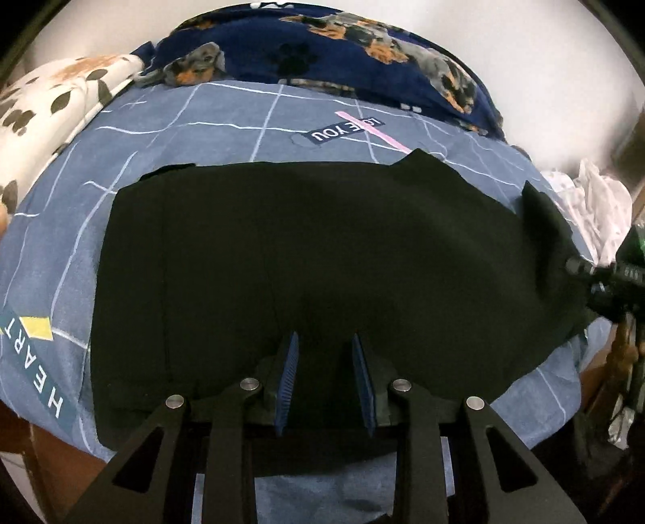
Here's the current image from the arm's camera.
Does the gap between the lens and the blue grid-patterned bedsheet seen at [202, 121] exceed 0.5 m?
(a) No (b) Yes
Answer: a
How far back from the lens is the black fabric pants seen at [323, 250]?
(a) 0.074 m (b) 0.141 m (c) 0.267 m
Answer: b
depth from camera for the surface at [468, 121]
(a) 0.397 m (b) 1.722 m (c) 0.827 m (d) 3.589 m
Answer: a
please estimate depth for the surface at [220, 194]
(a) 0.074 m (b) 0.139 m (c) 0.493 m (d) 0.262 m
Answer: b
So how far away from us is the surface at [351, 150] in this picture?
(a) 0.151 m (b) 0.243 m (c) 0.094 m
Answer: b
